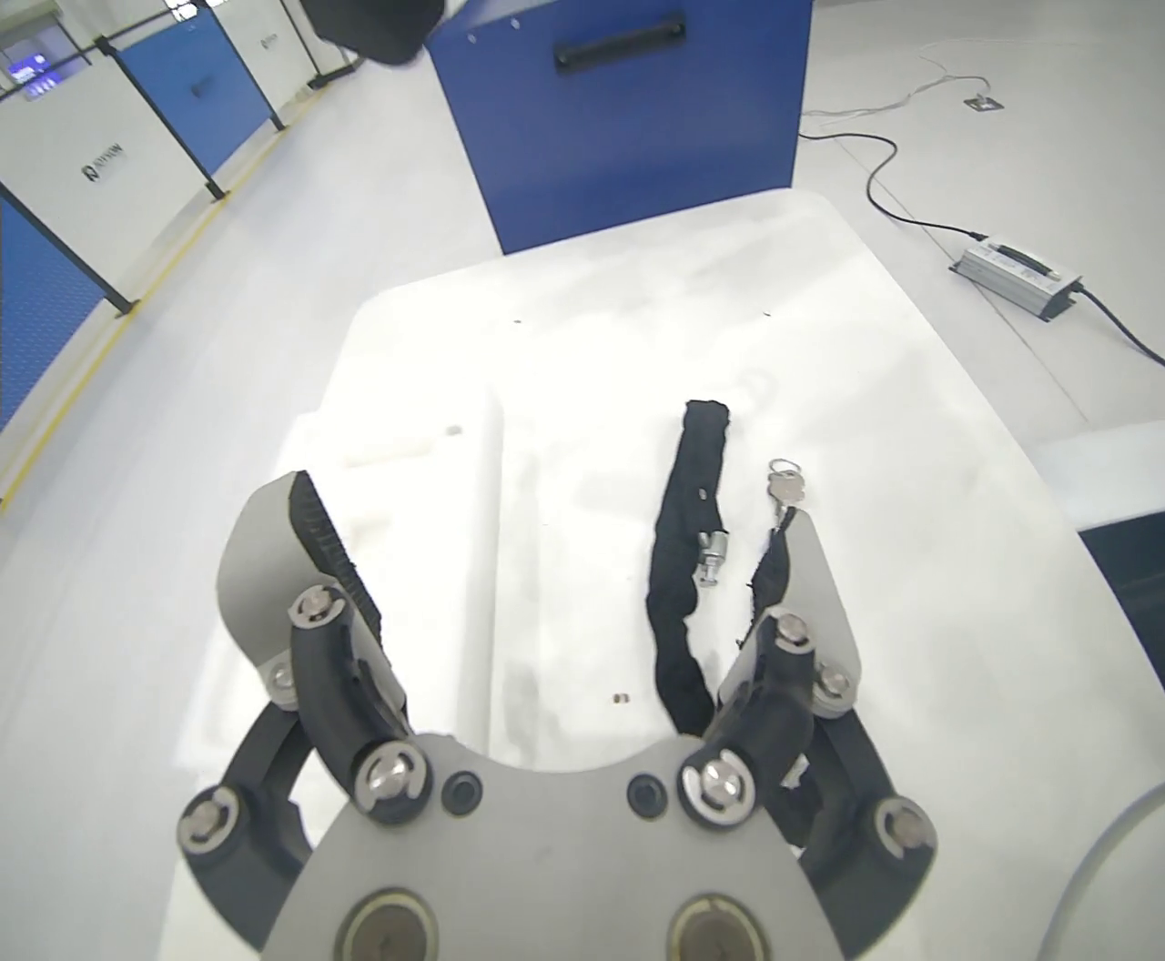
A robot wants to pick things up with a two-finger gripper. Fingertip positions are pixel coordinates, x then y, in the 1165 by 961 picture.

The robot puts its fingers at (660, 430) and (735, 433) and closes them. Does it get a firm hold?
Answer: No

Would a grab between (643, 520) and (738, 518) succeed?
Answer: Yes

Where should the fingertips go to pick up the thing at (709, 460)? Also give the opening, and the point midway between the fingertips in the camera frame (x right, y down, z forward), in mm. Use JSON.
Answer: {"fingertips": [[641, 535], [744, 549]], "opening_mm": 68, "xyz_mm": [89, 36, 293]}

